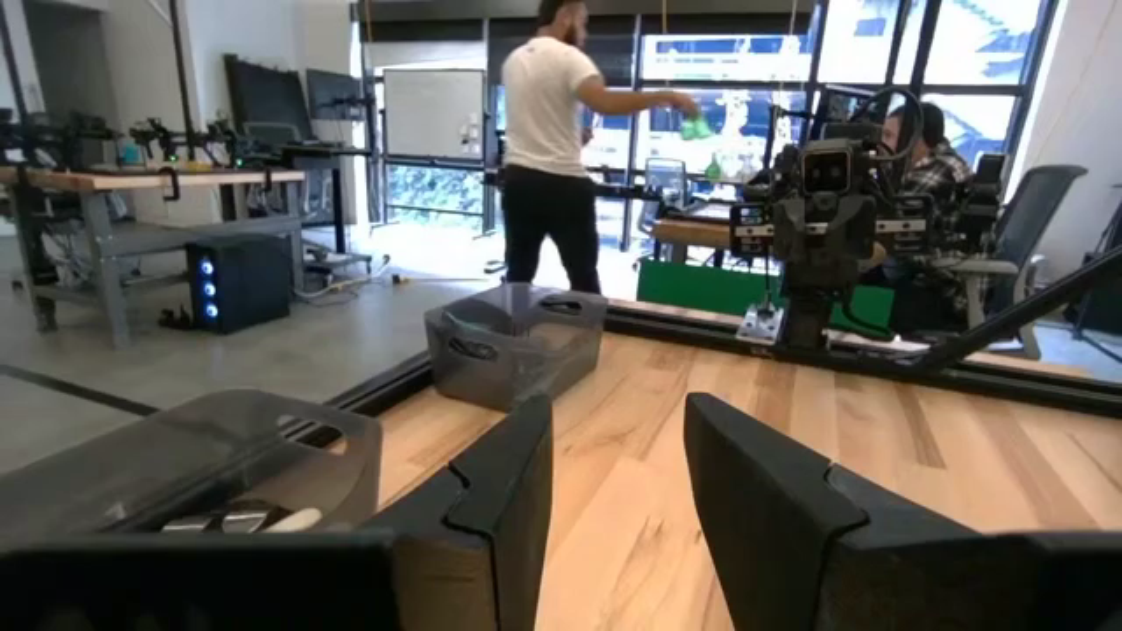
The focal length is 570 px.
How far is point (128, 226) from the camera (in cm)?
290.3
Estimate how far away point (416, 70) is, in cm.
490.6
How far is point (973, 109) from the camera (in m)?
3.829
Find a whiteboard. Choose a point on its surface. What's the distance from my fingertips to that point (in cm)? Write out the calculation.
Where the fingertips would meet: at (619, 420), depth ≈ 11.0 cm
Whiteboard: at (433, 97), depth ≈ 491.4 cm
Forward = object depth − fingertip depth = 491.4 − 11.0 = 480.4 cm
Right of the fingertips ≈ -116.1 cm
Down from the fingertips ≈ -196.1 cm
Total distance = √(forward² + right² + down²) = √(480.4² + (-116.1)² + (-196.1)²) = 531.7 cm
